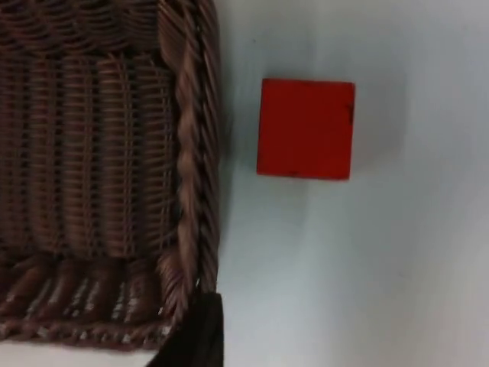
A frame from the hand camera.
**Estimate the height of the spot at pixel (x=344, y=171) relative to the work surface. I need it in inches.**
It's 1.9 inches up.

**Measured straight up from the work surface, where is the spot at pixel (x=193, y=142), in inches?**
It's 2.2 inches up.

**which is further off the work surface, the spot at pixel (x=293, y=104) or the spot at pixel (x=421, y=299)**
It's the spot at pixel (x=293, y=104).

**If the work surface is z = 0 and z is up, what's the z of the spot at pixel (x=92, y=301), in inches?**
It's 1.6 inches up.

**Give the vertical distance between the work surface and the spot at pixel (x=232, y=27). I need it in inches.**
Its height is 0.0 inches.

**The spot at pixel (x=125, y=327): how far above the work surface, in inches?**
Its height is 2.3 inches.

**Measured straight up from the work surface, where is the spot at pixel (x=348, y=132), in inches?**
Its height is 1.9 inches.

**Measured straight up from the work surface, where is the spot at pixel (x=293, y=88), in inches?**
It's 1.9 inches up.

